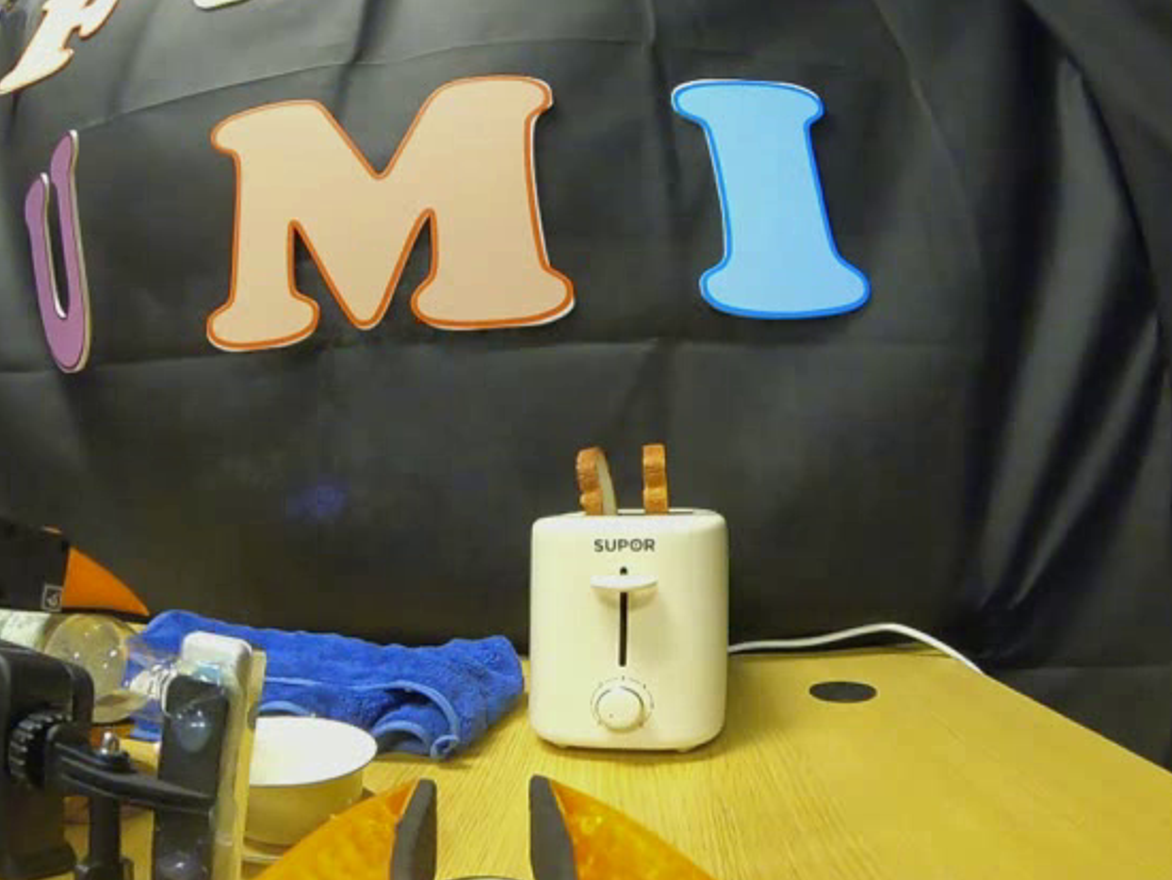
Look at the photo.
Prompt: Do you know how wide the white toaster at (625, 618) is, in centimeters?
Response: 12.7 centimeters

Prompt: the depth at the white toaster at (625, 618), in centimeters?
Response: 40.4 centimeters

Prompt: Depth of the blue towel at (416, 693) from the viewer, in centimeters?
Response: 44.9 centimeters

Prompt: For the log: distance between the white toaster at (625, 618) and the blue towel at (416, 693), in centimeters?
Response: 15.8 centimeters

